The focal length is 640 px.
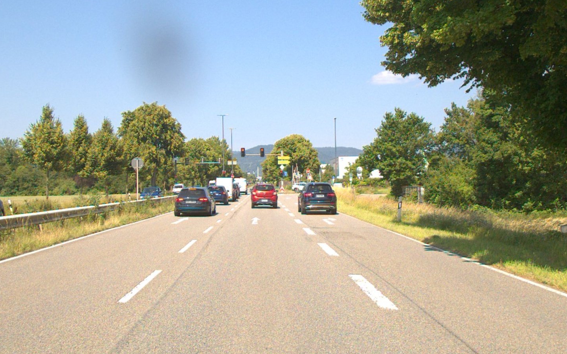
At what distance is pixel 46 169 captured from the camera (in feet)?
200

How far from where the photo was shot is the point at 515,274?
36.1 feet

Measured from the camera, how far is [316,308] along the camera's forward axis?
7.84m

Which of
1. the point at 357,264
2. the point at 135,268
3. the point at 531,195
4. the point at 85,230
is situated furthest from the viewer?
the point at 531,195

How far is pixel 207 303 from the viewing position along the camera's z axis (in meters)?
8.06

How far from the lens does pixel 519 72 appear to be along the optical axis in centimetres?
1755

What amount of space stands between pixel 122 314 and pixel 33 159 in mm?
59700

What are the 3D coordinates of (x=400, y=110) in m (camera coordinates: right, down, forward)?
(12.33, -6.67, 67.10)

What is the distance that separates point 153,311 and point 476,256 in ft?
27.2

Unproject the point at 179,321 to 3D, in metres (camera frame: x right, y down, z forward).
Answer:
(-1.16, 1.55, 7.13)

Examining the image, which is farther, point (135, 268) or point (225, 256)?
point (225, 256)

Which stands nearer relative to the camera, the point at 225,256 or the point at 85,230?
the point at 225,256

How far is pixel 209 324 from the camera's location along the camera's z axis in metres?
6.86

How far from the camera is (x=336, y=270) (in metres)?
11.4

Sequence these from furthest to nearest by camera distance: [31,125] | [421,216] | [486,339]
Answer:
[31,125] → [421,216] → [486,339]

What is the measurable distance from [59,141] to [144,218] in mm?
37264

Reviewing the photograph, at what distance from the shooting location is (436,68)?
1899 cm

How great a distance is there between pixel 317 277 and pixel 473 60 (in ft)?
36.3

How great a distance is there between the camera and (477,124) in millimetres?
45397

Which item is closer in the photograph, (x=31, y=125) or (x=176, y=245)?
(x=176, y=245)

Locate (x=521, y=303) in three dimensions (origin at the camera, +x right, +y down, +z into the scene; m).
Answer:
(3.08, 1.56, 8.24)

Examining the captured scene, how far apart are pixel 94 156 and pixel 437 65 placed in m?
61.0

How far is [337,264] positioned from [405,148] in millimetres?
56556
